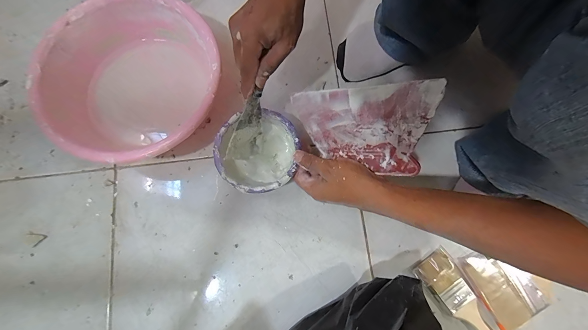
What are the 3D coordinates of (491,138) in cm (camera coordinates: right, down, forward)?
(25.6, -3.4, 32.4)

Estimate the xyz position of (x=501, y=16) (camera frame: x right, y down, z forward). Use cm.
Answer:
(24.0, -17.2, 28.9)

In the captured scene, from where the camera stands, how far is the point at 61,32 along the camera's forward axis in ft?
1.254

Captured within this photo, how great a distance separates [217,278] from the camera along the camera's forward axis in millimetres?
386

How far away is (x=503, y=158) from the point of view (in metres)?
0.250

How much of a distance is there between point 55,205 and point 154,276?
20.7 cm

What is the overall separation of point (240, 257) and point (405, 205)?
0.256m

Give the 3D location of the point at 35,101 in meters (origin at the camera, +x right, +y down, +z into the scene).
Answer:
(-0.365, -0.089, 0.353)

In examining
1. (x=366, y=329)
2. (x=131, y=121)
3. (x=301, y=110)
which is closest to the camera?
(x=366, y=329)

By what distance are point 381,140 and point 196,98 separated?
1.168 feet

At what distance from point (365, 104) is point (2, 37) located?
681 mm

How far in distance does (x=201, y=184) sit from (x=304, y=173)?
17.6 centimetres

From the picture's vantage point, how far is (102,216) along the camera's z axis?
0.405 m

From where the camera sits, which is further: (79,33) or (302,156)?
(79,33)

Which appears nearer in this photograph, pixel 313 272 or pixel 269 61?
pixel 269 61

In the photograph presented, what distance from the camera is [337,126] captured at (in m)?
0.325

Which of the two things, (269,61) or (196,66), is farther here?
(196,66)

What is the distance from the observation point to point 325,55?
467 millimetres

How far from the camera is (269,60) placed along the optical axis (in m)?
0.303

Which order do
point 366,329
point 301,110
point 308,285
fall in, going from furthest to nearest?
1. point 308,285
2. point 301,110
3. point 366,329

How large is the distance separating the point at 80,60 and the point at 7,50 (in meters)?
0.197

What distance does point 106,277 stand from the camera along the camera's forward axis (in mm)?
386

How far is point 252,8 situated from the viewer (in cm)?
27.5
